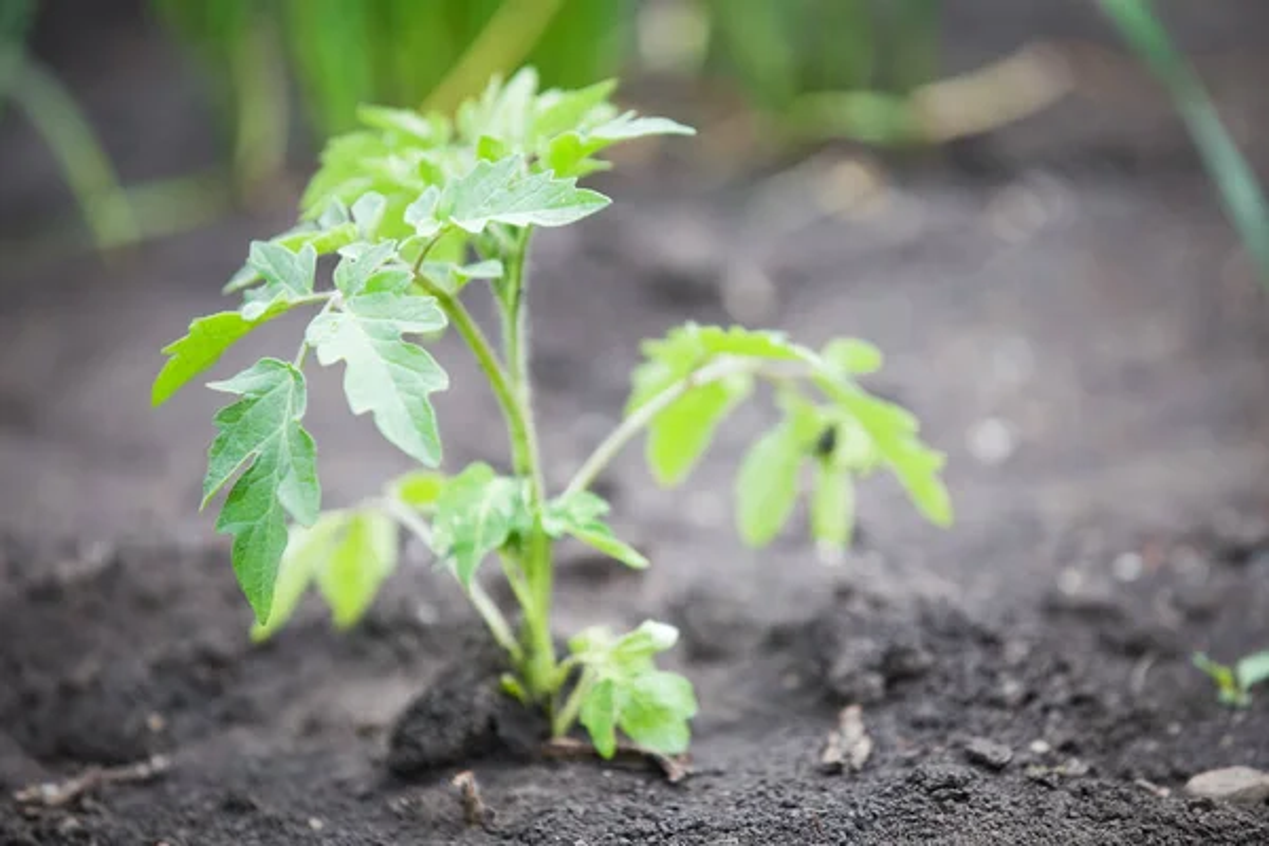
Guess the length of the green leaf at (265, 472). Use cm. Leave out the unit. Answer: 6.2
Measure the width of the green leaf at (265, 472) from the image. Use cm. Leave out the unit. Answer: 2.6
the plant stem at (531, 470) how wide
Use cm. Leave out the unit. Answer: 0.6
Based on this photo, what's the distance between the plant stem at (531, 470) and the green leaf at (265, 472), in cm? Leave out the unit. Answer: 8.9
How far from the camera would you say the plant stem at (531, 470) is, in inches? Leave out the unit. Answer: 21.9
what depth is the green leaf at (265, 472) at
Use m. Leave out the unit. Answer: 0.491
